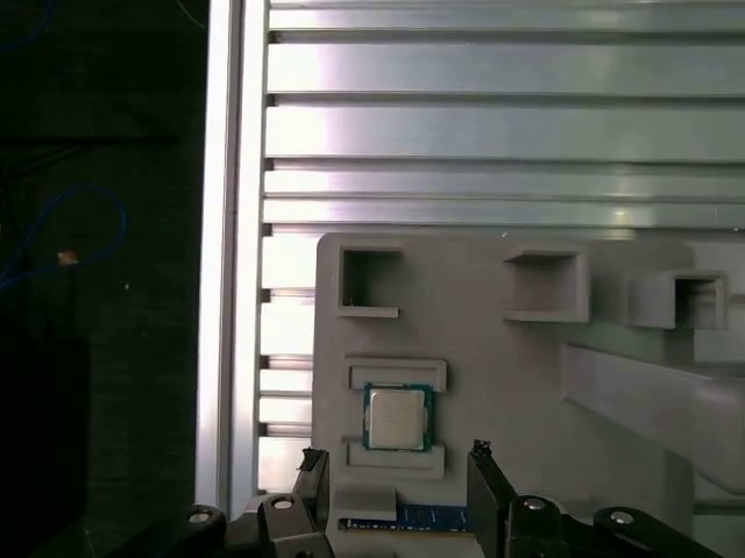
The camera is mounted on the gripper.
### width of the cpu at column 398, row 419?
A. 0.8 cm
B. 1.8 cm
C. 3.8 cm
C

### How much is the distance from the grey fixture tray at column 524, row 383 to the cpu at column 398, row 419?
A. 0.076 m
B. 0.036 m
A

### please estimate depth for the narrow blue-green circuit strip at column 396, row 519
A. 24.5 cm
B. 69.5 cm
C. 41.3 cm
A

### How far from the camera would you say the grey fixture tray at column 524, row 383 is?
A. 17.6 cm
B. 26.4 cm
B

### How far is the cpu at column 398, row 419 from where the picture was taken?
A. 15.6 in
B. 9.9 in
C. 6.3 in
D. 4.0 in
B

